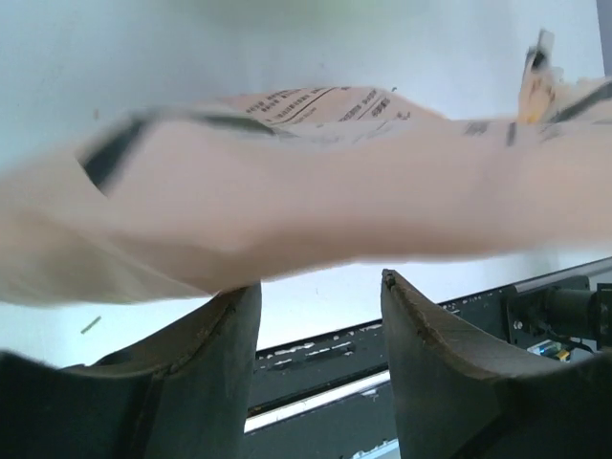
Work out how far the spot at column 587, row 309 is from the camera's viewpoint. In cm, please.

I'd say 47.0 cm.

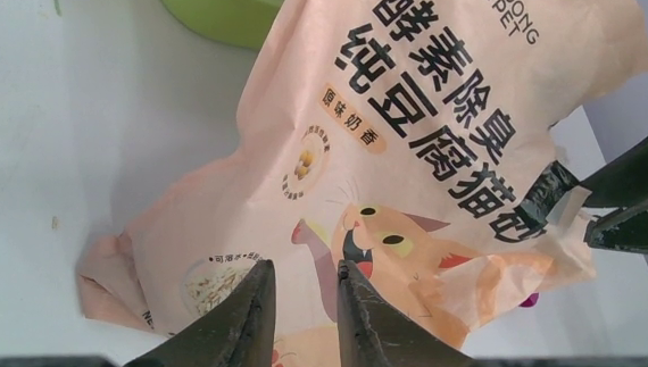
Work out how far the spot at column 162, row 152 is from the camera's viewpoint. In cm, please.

I'd say 32.7 cm.

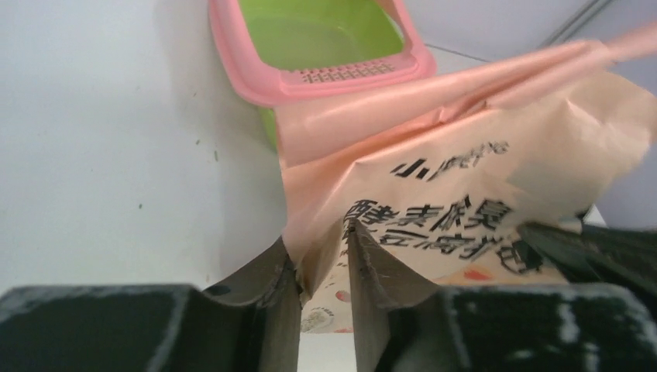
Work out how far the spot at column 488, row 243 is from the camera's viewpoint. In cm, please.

I'd say 19.1 cm.

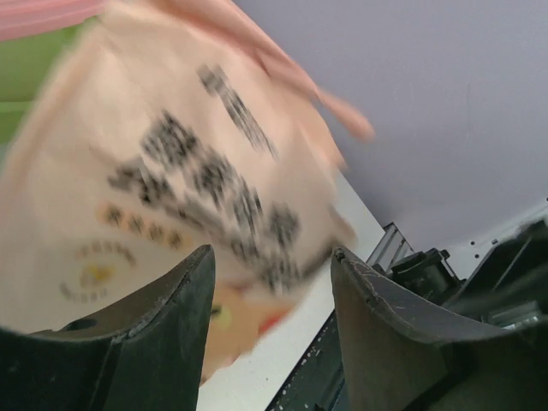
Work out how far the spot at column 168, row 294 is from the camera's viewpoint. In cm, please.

I'd say 9.1 cm.

